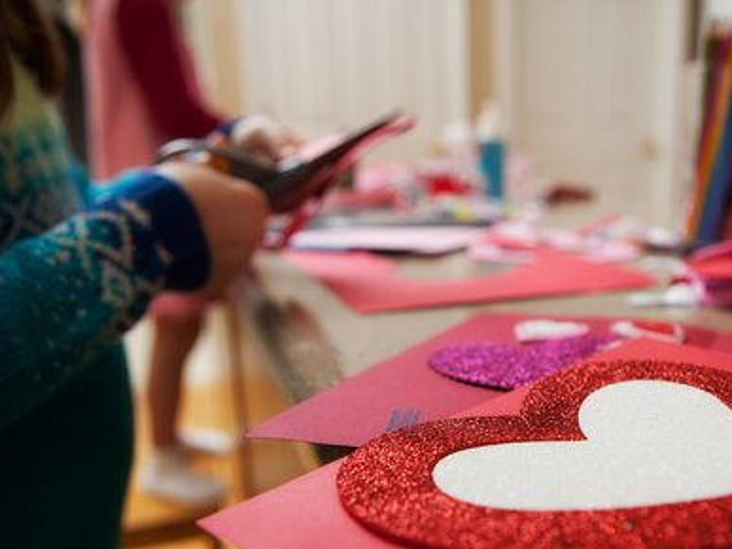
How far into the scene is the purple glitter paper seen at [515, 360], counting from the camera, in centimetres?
29.4 centimetres.
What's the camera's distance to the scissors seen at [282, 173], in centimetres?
45.4 centimetres.
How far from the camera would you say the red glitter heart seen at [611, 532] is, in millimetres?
182 millimetres.
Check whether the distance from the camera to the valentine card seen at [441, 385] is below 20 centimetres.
No.
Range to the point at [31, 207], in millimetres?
366 millimetres.
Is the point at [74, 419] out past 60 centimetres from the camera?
No.
